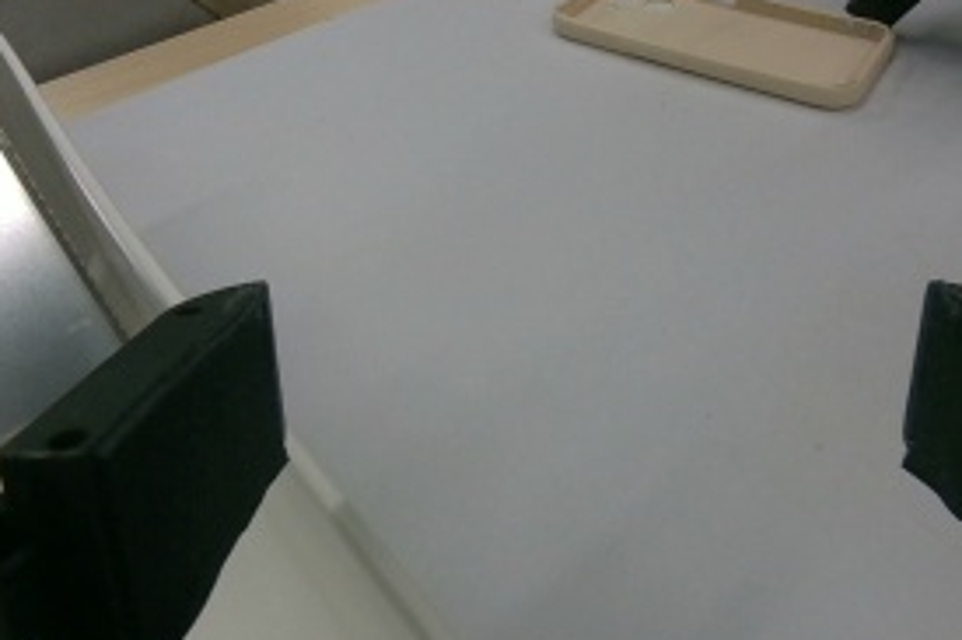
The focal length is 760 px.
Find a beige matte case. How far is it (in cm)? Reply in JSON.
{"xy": [788, 50], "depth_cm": 39.5}
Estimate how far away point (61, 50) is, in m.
1.883
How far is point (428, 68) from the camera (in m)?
0.399
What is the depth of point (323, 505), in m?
0.094
